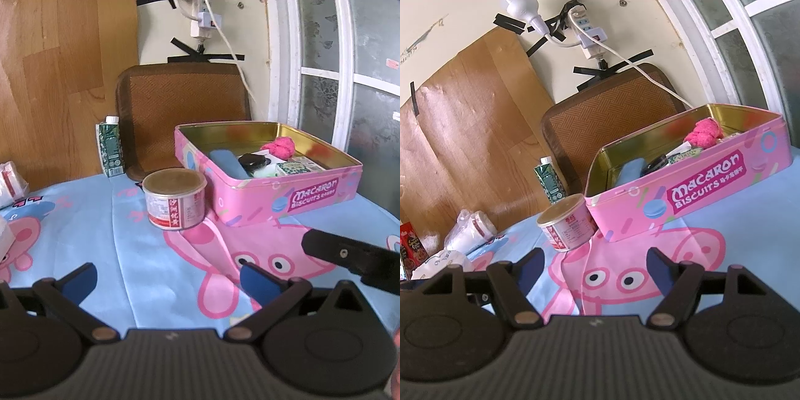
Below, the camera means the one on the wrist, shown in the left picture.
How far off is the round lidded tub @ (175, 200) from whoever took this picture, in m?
0.28 m.

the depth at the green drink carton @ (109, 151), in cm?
47 cm.

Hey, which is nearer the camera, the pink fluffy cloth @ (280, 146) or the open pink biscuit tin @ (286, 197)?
The open pink biscuit tin.

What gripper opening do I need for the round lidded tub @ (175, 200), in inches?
3 in.

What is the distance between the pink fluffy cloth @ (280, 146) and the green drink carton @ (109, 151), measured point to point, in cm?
37 cm.

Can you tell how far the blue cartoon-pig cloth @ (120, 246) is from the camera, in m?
0.28 m.

